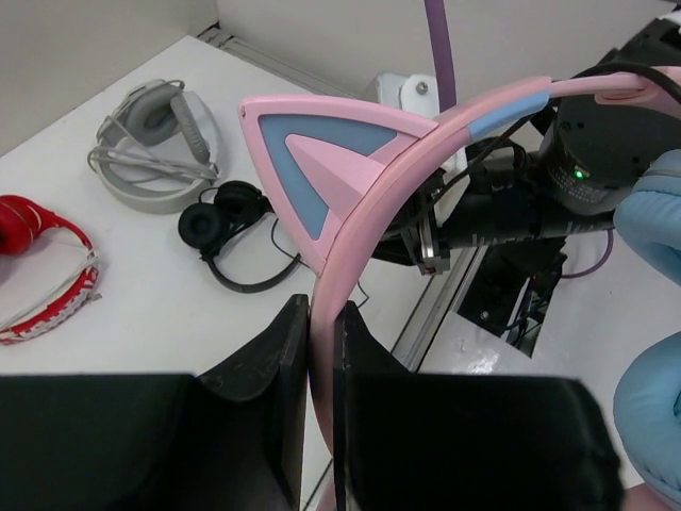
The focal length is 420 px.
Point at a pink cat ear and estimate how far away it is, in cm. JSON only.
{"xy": [320, 149], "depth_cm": 10.8}
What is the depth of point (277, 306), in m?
0.587
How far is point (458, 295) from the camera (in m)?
0.622
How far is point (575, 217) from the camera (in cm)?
24.1
